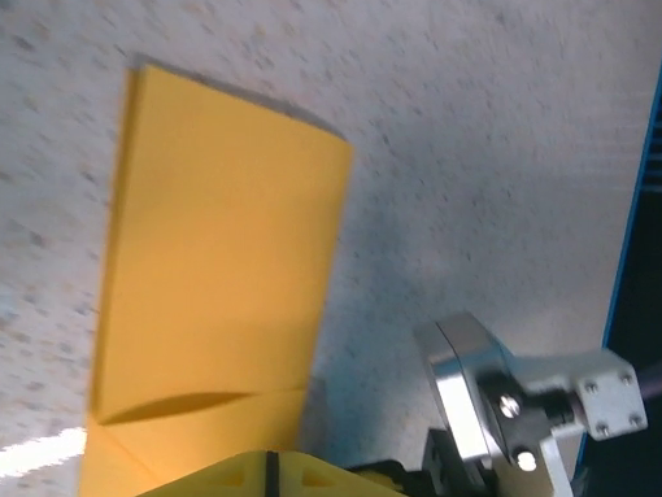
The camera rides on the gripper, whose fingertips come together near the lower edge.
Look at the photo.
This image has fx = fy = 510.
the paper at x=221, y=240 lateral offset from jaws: left by 1.7 centimeters
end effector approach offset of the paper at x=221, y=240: 8.5 centimeters
